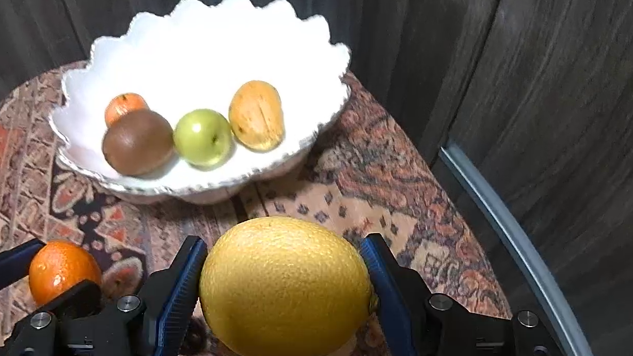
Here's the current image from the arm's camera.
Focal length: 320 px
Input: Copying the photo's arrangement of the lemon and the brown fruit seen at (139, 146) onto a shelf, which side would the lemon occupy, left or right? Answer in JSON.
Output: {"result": "right"}
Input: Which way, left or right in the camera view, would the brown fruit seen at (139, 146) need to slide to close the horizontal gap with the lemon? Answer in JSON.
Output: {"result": "right"}
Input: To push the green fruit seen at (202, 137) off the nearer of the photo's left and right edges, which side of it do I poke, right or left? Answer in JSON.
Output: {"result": "right"}
